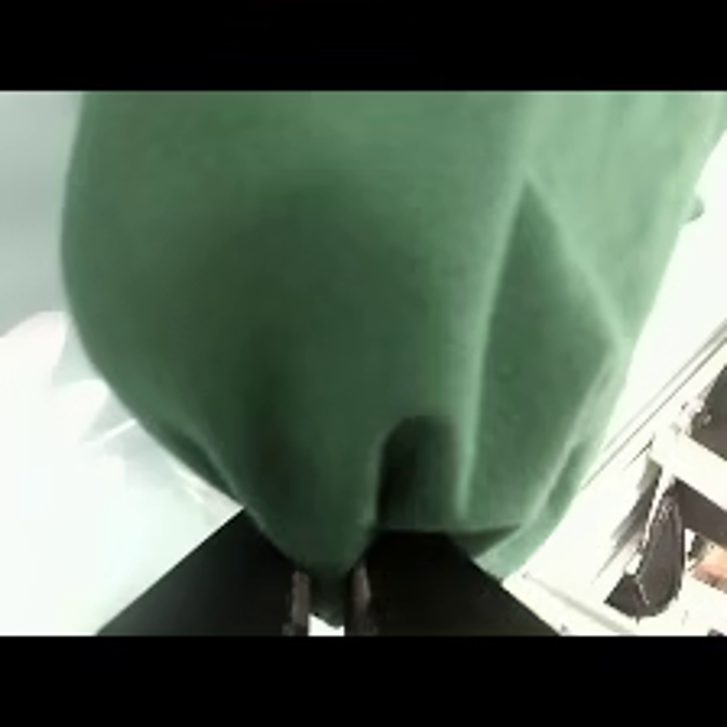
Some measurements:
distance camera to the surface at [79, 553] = 175 millimeters.
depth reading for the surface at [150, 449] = 180 millimeters.
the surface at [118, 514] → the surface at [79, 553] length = 12 millimeters.
